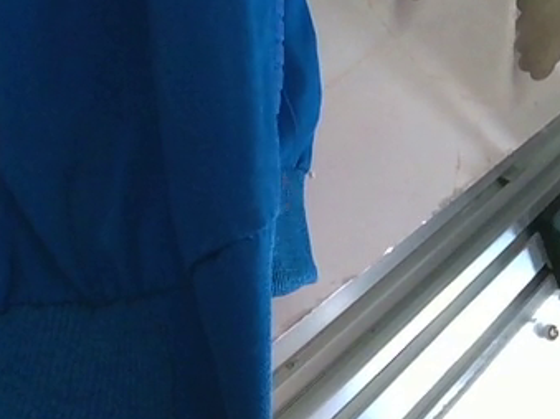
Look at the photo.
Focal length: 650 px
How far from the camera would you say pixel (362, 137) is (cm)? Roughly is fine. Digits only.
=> 32
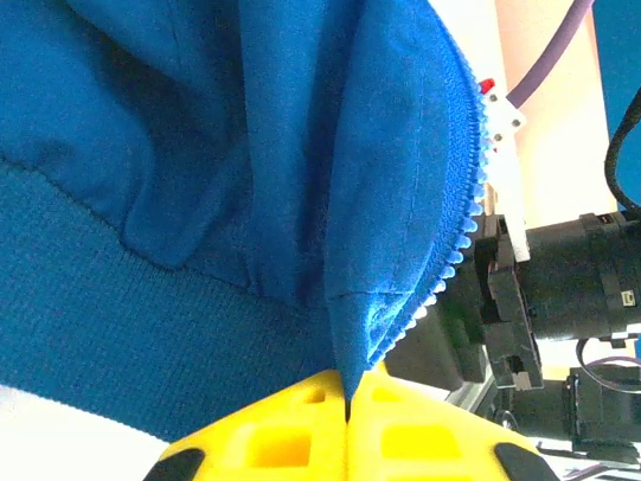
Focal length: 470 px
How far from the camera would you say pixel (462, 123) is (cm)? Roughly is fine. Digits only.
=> 11
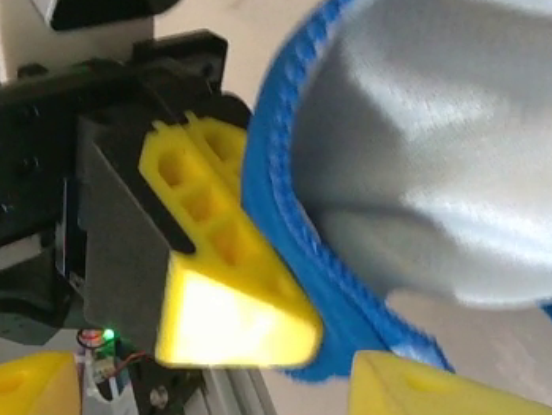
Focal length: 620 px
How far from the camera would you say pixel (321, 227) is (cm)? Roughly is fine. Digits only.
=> 14
